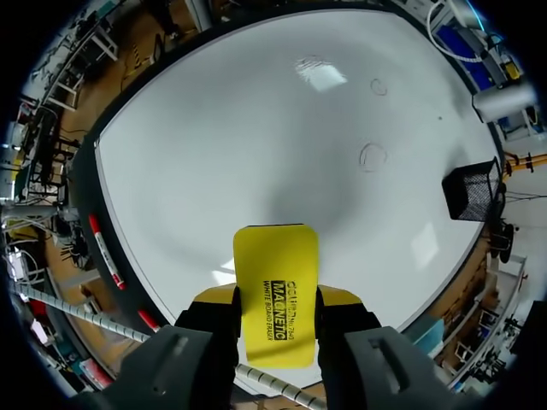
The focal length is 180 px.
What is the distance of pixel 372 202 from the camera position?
0.193m

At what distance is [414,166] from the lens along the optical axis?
0.193m

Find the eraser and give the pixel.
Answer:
(275, 290)

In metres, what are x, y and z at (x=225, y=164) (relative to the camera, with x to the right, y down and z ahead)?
(-0.060, -0.051, 0.193)

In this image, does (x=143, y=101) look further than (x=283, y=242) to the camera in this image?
Yes

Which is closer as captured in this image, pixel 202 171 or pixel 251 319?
pixel 251 319

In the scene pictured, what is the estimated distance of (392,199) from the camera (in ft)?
0.634

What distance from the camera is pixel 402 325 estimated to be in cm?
19.4

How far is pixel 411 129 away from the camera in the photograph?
193 millimetres

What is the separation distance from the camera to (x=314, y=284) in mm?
94

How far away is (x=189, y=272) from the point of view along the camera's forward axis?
0.634 ft

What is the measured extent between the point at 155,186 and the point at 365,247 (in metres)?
0.274

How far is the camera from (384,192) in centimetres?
19.3

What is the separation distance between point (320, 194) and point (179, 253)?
0.593ft

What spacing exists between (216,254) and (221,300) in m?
0.121

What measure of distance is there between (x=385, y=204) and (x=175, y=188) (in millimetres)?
258

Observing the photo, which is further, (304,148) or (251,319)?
(304,148)

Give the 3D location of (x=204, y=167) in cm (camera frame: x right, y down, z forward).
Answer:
(-8.5, -4.8, 19.4)
